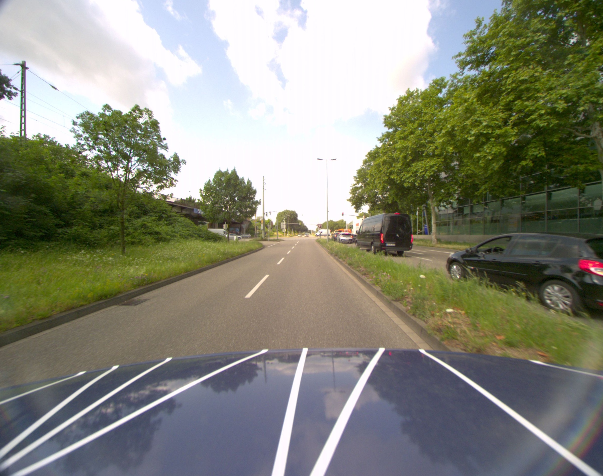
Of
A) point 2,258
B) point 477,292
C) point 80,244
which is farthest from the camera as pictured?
point 80,244

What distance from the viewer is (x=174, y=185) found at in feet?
40.8

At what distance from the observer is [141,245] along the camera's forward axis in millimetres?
14986

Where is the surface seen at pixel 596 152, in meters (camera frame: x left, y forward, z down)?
(-14.62, 10.84, -4.21)

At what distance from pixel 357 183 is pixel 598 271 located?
3786cm

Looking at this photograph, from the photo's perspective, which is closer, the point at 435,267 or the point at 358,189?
the point at 435,267

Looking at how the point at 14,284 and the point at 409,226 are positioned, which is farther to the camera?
the point at 409,226

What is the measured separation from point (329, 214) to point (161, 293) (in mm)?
19699

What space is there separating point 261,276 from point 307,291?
2.73 metres

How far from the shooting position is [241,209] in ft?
79.2

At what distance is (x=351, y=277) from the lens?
26.5ft

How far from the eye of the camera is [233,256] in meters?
14.4

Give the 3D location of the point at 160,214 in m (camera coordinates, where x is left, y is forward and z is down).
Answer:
(13.81, 22.55, -2.32)

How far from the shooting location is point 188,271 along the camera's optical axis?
30.2ft

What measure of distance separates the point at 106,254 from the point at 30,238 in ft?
8.25

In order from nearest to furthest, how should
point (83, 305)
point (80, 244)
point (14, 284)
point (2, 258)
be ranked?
point (83, 305)
point (14, 284)
point (2, 258)
point (80, 244)

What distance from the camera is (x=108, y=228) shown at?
577 inches

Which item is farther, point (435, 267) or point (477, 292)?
point (435, 267)

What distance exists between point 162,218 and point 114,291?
1979 centimetres

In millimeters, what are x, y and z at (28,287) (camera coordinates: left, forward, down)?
(7313, 6264, 1326)

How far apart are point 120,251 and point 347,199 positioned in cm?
3517

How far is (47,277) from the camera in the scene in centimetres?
719

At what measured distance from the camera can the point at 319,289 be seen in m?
7.05
